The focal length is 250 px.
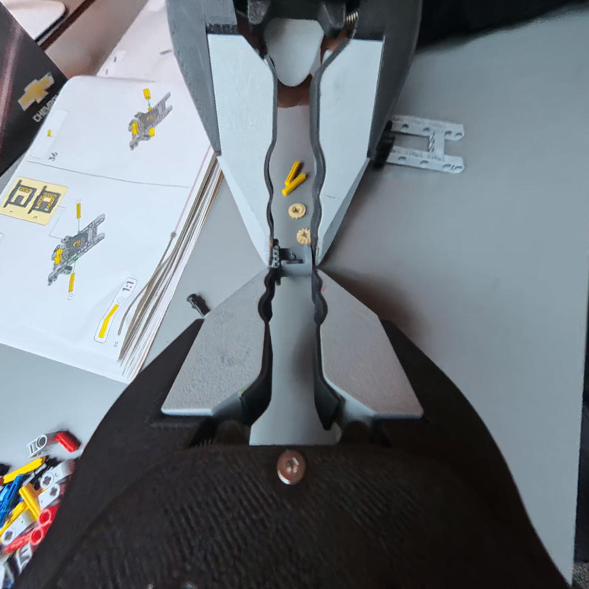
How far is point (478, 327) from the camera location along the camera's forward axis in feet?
0.478

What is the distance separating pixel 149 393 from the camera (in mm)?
68

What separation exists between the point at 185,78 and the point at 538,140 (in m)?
0.239

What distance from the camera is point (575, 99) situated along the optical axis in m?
0.189

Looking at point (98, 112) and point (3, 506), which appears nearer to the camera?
point (3, 506)

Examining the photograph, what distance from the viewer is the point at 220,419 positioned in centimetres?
6.4

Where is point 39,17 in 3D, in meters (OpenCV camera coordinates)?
(-0.343, -0.373, 0.333)

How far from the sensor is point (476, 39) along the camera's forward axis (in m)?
0.223

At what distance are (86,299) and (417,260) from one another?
236 mm

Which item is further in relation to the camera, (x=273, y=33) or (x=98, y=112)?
(x=98, y=112)

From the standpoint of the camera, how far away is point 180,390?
69 mm

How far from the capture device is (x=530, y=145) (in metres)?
0.181

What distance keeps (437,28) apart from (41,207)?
14.81 inches

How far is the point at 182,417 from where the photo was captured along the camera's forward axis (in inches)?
2.48

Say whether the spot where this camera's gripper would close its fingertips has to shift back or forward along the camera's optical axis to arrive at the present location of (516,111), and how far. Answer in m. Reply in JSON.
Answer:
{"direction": "forward", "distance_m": 0.040}

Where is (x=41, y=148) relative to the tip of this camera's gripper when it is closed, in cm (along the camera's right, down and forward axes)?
(-23.8, -12.3, 8.1)

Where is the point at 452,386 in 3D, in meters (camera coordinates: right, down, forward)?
(0.045, 0.026, 0.070)

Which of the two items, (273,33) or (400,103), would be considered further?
(400,103)

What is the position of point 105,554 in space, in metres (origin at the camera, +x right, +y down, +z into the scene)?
(-0.030, 0.042, 0.040)

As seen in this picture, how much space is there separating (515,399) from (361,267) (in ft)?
0.360

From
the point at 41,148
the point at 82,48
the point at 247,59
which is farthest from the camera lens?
the point at 82,48

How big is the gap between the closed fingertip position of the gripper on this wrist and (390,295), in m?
0.064

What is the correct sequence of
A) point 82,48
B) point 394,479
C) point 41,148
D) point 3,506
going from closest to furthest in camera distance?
point 394,479 → point 3,506 → point 41,148 → point 82,48

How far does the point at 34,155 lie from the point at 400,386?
355 millimetres

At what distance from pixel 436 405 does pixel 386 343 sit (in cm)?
2.4

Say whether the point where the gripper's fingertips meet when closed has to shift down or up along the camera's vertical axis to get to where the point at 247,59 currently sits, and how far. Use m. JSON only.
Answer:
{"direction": "up", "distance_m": 0.077}

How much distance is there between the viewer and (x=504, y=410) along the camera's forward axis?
0.429 ft
